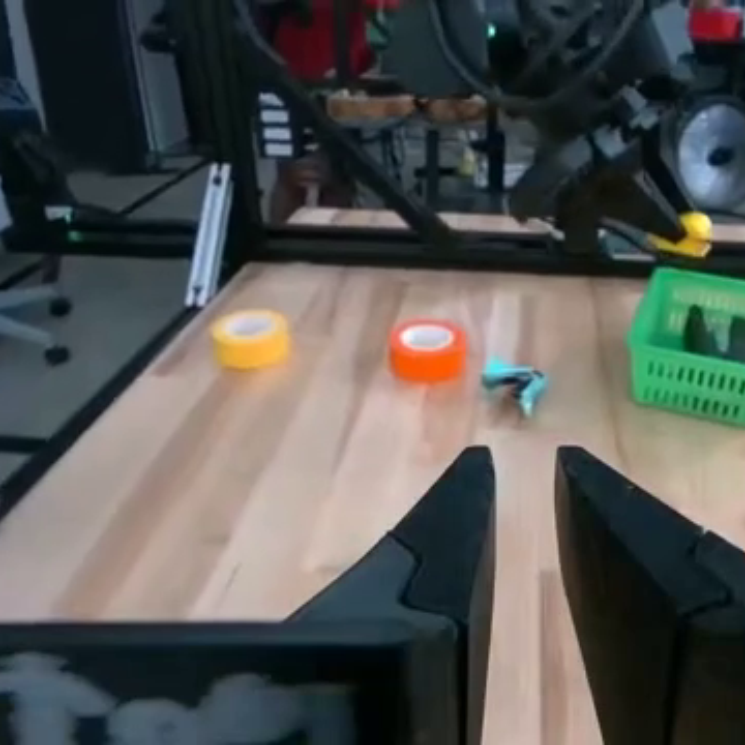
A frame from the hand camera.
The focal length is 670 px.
Can you estimate how wide the orange roll at [425, 340] actually is? Answer in a sentence.
=> I'd say 59 mm.
How far back from the lens is the green basket? Answer in a sentence.
=> Its depth is about 477 mm.
